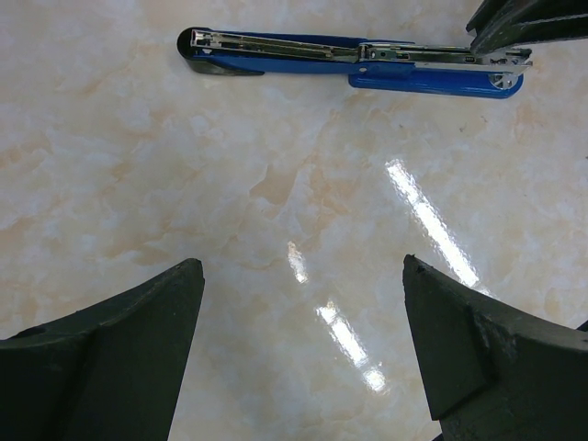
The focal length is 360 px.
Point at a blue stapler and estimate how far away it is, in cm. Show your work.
Location: (374, 63)
Edges: (179, 51), (522, 74)
Size in pixels = sqrt((522 - 179)^2 + (74 - 51)^2) = 344 px
Actual size ≈ 27.9 cm
Depth = focal length * actual size / size in pixels = 360 * 27.9 / 344 = 29.2 cm
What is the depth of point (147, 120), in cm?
29.0
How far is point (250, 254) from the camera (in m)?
0.29
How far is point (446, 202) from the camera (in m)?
0.30
